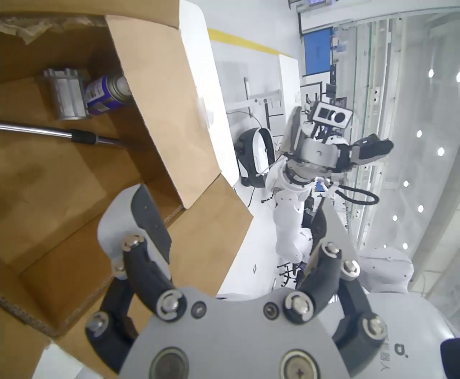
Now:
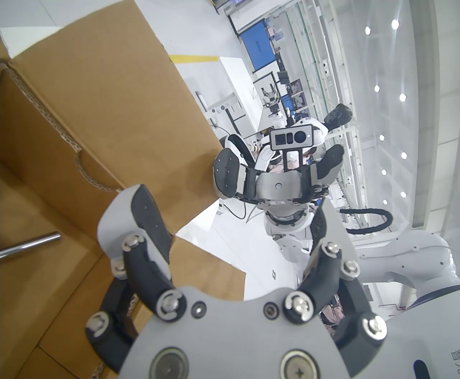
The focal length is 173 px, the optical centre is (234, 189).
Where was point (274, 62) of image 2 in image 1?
[327, 73]
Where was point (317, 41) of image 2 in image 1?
[377, 67]
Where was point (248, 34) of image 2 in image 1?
[312, 37]
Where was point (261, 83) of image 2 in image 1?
[308, 89]
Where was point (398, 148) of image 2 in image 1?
[418, 199]
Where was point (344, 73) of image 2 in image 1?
[392, 106]
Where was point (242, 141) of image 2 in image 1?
[270, 138]
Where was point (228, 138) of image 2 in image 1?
[258, 130]
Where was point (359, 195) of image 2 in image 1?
[361, 231]
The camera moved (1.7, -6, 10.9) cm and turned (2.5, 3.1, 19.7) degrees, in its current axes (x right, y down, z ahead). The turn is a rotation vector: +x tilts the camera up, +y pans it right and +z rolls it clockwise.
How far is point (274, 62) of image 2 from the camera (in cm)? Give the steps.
Match in image 1: (327, 73)
Lens distortion: too large to triangulate
Depth ≈ 519.3 cm
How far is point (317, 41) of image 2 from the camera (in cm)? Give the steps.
Match in image 1: (377, 67)
Lens distortion: too large to triangulate
Depth ≈ 481.7 cm
